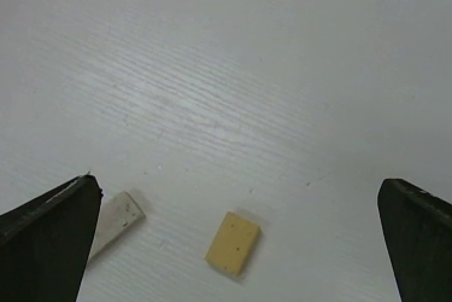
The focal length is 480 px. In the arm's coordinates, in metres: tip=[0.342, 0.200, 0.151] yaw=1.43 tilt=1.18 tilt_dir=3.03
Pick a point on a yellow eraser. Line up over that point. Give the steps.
Yellow eraser: pixel (235, 238)
Going straight down, the gripper lands at: (255, 232)
Offset right in the picture ≈ -0.012 m
Offset up in the picture ≈ -0.004 m
Picture right, in the arm's axes = (cos(yaw), sin(yaw)) = (cos(1.43), sin(1.43)) = (0.140, 0.990)
Picture up, in the arm's axes = (-sin(yaw), cos(yaw)) = (-0.990, 0.140)
Move = offset right * picture right + offset up * picture up = -0.012 * (0.140, 0.990) + (-0.004) * (-0.990, 0.140) = (0.002, -0.012) m
New position = tip + move = (0.342, 0.200) + (0.002, -0.012) = (0.344, 0.188) m
Length of the move = sqrt(0.002^2 + (-0.012)^2) = 0.012 m
Lined up before the move (within 0.02 m)? 0.012 < 0.02, so yes
